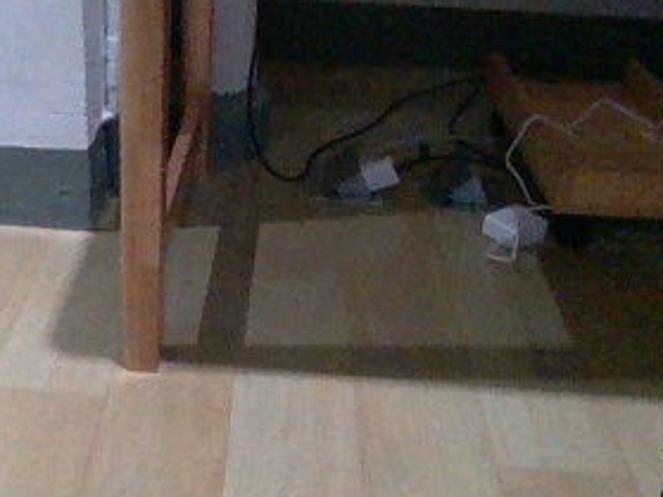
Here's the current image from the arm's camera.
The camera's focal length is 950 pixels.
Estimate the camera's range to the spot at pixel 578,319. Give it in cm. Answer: Roughly 110.6cm from the viewpoint.
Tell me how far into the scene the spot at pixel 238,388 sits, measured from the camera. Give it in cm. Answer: I'd estimate 92.9cm.
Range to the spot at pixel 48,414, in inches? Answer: I'd say 34.1in.
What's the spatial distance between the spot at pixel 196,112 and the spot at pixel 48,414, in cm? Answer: My estimate is 55.4cm.
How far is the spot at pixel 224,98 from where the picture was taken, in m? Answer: Estimated at 1.397m.
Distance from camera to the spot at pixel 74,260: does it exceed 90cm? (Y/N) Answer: Y.
